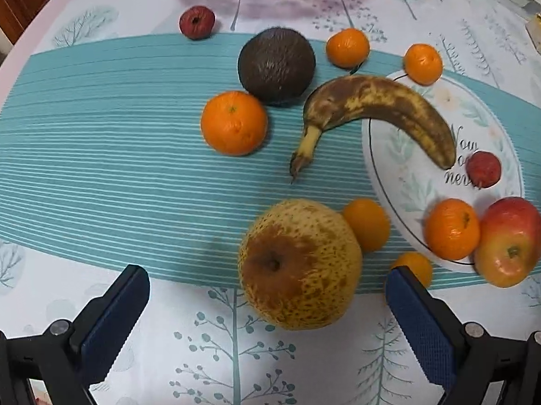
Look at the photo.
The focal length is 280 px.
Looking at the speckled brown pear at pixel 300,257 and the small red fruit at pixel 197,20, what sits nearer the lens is the speckled brown pear.
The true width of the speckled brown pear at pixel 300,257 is 6.4 centimeters.
